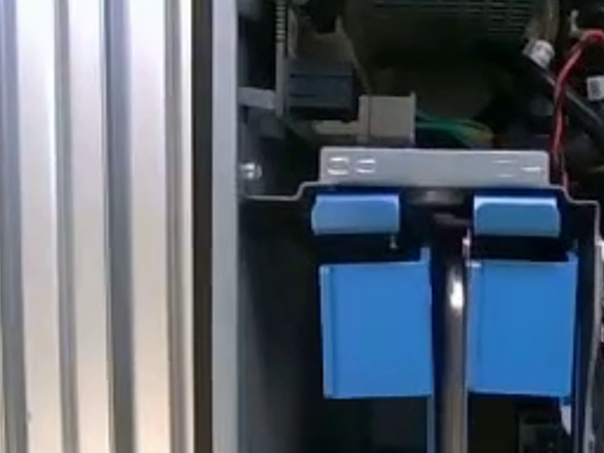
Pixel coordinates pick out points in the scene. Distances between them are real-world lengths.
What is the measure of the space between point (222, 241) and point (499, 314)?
0.054 meters

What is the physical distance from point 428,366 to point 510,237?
0.030 metres

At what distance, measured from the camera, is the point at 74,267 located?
13.59 inches

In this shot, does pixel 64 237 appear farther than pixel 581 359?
Yes

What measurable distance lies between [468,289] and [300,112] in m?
0.053

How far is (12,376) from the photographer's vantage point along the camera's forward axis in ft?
1.136

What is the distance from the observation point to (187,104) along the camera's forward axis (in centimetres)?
34.3

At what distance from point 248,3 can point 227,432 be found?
0.265 feet

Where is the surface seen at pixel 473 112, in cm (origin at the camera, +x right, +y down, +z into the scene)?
(5.7, -3.8, 31.1)

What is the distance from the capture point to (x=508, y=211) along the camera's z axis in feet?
0.571

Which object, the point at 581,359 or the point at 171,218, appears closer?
the point at 581,359

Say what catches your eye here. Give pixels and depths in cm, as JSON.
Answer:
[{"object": "disk", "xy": [376, 324], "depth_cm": 18.0}]

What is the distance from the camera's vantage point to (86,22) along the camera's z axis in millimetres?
350

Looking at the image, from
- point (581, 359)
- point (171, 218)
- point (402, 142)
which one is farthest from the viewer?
point (171, 218)

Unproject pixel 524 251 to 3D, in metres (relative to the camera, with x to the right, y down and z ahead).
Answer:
(0.044, 0.005, 0.181)

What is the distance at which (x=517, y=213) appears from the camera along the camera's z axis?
0.174 metres

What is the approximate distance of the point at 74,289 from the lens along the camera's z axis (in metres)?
0.345

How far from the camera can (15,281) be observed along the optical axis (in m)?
0.348
